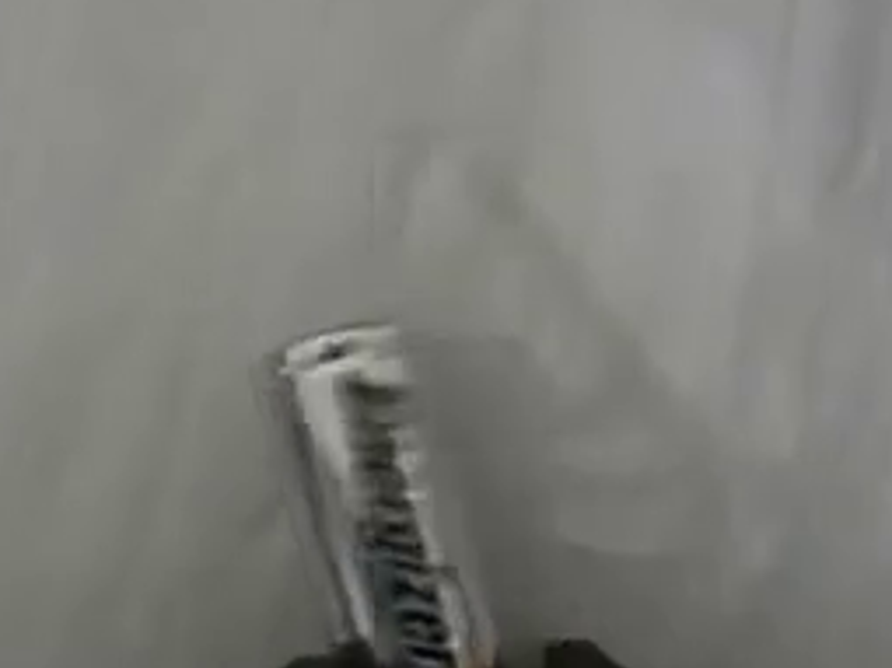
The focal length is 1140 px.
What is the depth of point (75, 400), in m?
0.099
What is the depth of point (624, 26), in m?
0.095
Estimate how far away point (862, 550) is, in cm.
9.6
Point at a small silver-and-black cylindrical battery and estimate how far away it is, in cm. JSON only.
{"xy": [407, 603], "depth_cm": 9.2}
